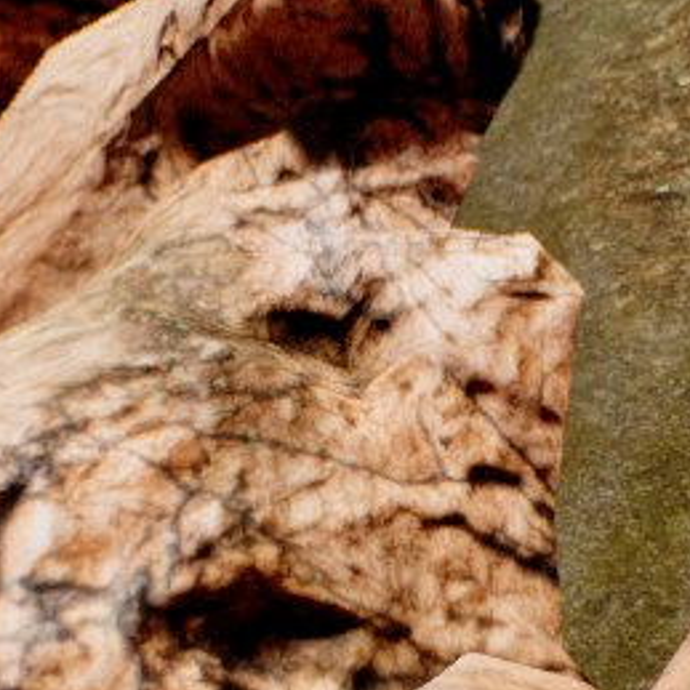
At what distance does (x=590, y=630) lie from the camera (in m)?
9.89

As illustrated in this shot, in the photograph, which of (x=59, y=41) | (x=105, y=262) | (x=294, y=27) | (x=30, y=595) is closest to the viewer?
(x=30, y=595)

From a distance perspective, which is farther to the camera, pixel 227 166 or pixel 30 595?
pixel 227 166

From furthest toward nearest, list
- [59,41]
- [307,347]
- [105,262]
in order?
[59,41] > [105,262] > [307,347]

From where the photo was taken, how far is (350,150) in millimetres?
14900

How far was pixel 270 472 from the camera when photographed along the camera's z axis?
9244 millimetres

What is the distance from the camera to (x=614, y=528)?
10.4 metres

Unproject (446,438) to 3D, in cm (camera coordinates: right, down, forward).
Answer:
(133, 128, 1106)

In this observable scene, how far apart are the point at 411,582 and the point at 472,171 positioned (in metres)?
7.66

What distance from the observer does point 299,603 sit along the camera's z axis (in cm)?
843

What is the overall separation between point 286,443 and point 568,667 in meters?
4.18

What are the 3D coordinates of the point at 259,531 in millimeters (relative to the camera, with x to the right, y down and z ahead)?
(-881, 1979, 8665)

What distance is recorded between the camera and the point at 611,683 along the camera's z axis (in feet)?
31.0

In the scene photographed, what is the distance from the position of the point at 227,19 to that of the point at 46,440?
30.0 feet

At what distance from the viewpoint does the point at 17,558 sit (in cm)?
780

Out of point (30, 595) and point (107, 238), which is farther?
point (107, 238)

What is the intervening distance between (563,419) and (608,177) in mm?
3995

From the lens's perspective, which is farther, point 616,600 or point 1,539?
point 616,600

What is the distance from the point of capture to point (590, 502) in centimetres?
1072

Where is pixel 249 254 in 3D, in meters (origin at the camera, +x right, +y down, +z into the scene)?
(-1.43, -1.25, 13.27)

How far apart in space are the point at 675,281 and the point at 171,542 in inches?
301

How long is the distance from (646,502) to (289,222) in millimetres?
6922

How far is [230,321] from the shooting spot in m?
12.0
